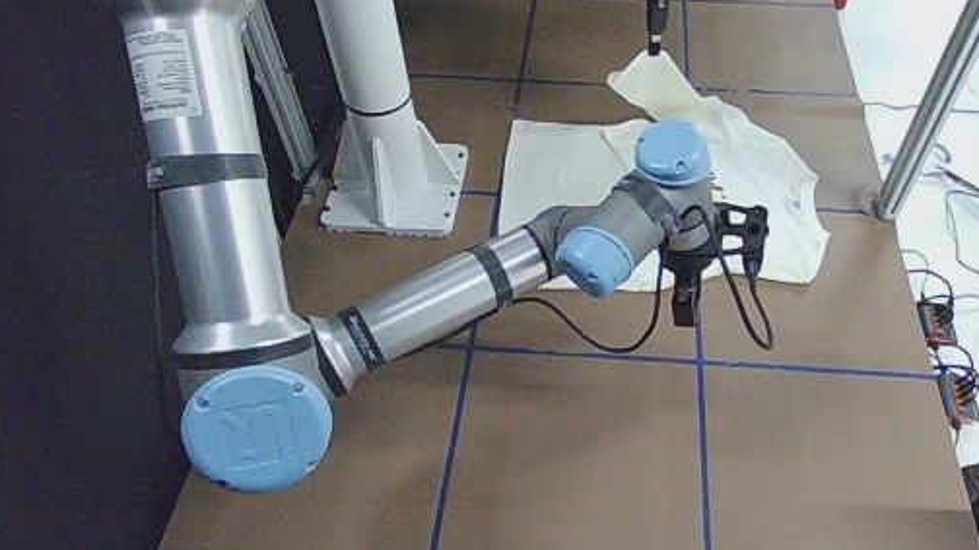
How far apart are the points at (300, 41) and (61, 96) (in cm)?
73.0
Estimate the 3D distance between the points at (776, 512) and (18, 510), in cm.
97.8
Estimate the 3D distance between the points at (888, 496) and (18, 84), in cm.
123.0
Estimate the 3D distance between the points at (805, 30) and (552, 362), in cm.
124.7
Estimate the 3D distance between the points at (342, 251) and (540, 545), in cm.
71.2
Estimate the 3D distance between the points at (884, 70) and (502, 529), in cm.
165.3
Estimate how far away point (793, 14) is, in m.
1.880
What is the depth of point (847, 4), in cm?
208.9
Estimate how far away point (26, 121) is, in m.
0.790
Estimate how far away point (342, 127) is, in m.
1.368
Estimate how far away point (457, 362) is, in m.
1.233
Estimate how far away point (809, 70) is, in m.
1.737
